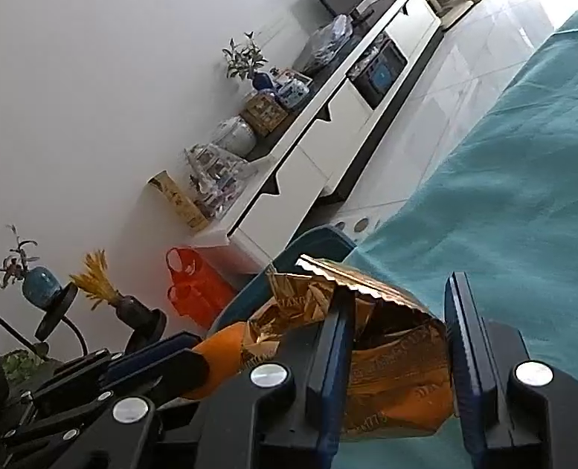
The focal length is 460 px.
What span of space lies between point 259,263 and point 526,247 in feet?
5.311

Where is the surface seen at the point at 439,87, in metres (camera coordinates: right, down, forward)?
(0.759, -0.757, 2.174)

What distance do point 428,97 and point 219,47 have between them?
110.2cm

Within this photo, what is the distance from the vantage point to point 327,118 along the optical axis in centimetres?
201.3

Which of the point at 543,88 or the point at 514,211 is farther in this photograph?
the point at 543,88

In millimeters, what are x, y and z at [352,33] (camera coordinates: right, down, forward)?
(329, -1129, 2392)

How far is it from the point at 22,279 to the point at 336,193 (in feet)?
4.496

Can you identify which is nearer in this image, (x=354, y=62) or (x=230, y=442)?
(x=230, y=442)

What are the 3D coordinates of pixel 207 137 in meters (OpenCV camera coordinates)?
(-0.386, -0.437, 2.075)

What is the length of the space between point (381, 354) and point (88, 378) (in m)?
0.187

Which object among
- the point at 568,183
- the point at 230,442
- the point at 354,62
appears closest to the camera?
the point at 230,442

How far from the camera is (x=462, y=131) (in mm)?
1750

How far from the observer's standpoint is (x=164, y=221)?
6.351 ft

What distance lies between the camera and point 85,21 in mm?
1768

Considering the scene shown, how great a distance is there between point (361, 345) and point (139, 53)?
2.107m

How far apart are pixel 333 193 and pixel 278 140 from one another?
35.5 cm

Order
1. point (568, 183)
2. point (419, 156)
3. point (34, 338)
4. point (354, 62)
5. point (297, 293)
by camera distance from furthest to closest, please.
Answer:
point (354, 62) > point (419, 156) > point (34, 338) > point (568, 183) > point (297, 293)

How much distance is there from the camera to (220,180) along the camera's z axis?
1.913 meters

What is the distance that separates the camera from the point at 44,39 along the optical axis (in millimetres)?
1674

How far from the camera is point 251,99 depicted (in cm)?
208.9

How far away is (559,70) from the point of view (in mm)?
260

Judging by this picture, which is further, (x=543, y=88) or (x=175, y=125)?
(x=175, y=125)

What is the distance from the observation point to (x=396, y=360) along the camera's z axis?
115 millimetres
